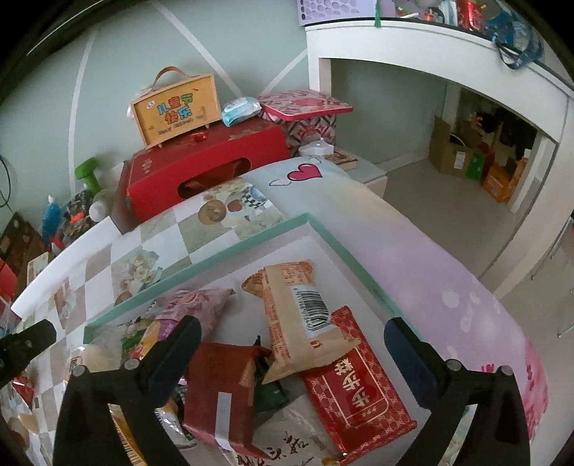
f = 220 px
- What's the barcode's width, in centimetres?
- 1.6 cm.
- What is the depth value of the red flat packet located at (359, 391)?
A) 2.0 cm
B) 12.4 cm
C) 6.8 cm
D) 3.7 cm
- B
- Identify whichever of the teal-rimmed tray and the pink Swiss-roll packet located at (194, 305) lies farther from the camera.
A) the pink Swiss-roll packet
B) the teal-rimmed tray
- B
